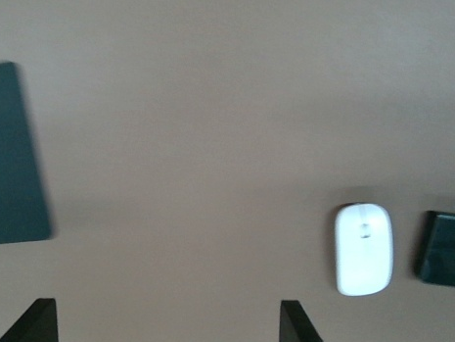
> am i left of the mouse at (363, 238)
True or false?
True
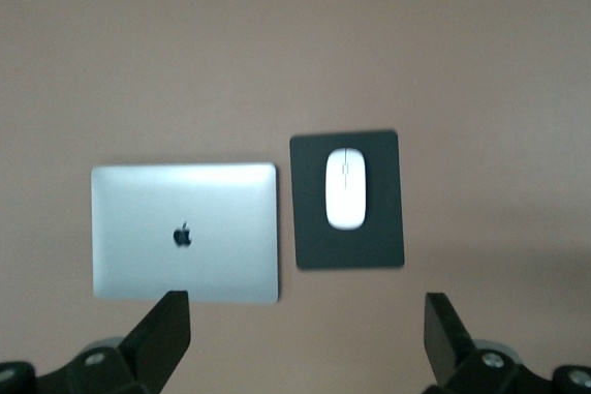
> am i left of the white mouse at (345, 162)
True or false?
True
